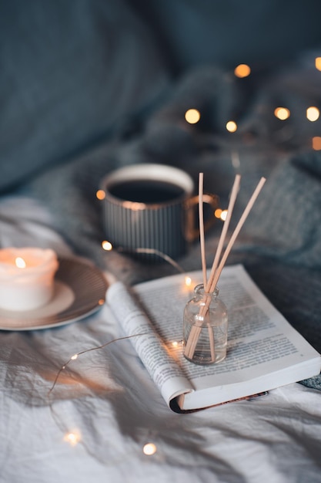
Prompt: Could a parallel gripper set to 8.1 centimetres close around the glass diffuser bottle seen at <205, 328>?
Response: Yes.

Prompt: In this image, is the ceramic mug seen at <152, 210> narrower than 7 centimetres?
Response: No.

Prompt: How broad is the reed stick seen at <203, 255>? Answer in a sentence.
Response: It's about 0.3 centimetres across.

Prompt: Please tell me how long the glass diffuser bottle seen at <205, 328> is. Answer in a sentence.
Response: It comes to about 6.3 centimetres.

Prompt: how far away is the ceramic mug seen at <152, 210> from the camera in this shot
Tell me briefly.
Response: About 80.0 centimetres from the camera.

